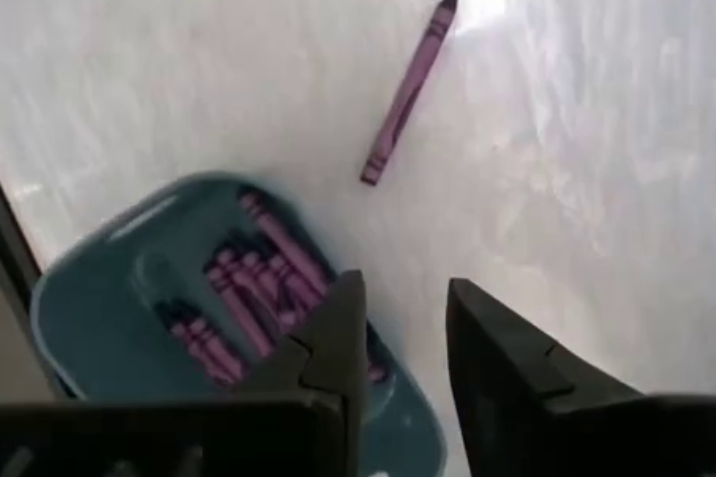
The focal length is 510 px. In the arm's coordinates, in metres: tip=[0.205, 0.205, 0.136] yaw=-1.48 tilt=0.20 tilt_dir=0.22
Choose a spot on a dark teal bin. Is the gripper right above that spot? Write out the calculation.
Dark teal bin: at (141, 307)
Where the gripper would land: (391, 210)
Offset right in the image: about -0.114 m
Offset up in the image: about -0.044 m
Image right, in the arm's axes = (cos(yaw), sin(yaw)) = (cos(-1.48), sin(-1.48)) = (0.091, -0.996)
Image up, in the arm's axes = (-sin(yaw), cos(yaw)) = (0.996, 0.091)
Move = offset right * image right + offset up * image up = -0.114 * (0.091, -0.996) + (-0.044) * (0.996, 0.091) = (-0.054, 0.110) m
New position = tip + move = (0.205, 0.205) + (-0.054, 0.110) = (0.151, 0.315) m
Length of the move = sqrt((-0.054)^2 + 0.110^2) = 0.123 m
Lined up (within 0.02 m)? 0.123 >= 0.02, so no
